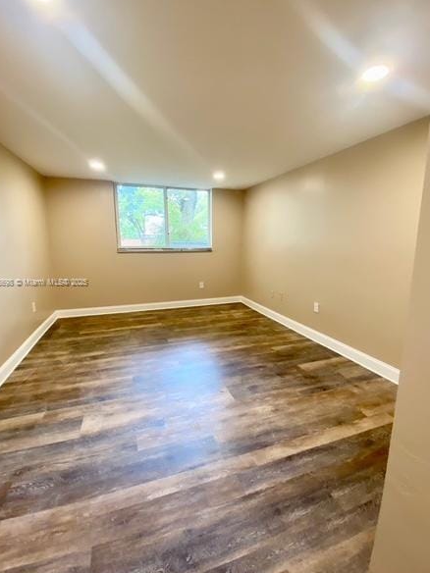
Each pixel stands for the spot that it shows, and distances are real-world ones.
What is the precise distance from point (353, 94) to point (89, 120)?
1954mm

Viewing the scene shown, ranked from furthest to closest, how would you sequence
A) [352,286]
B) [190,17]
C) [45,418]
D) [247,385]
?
[352,286] → [247,385] → [45,418] → [190,17]

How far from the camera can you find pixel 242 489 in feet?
4.67

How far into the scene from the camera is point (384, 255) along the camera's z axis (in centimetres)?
252

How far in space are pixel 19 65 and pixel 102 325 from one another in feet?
10.2

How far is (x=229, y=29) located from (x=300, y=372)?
2579 mm

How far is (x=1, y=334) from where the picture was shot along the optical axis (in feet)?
7.95

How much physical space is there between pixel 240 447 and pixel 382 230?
224 cm

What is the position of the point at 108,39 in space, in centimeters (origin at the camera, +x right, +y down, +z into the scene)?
(-52, -119, 126)

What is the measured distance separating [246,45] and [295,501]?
2.29 m

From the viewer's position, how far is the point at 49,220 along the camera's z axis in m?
3.99

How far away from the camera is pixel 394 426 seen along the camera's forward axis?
2.27 feet

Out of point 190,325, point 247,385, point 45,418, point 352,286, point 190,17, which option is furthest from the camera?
point 190,325

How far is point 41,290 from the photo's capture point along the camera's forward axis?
11.8ft

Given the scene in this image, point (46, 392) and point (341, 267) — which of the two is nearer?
point (46, 392)

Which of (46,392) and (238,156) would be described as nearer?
(46,392)

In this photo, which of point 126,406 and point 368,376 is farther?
point 368,376

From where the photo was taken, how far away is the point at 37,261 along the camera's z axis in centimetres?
348

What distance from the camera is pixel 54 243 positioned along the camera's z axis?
4063 millimetres

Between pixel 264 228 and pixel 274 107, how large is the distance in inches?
99.9

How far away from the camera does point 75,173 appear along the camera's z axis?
12.2ft

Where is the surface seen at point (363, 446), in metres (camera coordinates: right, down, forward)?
(0.94, 1.01, 1.72)

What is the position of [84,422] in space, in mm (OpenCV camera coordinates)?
(-936, 973, 1911)
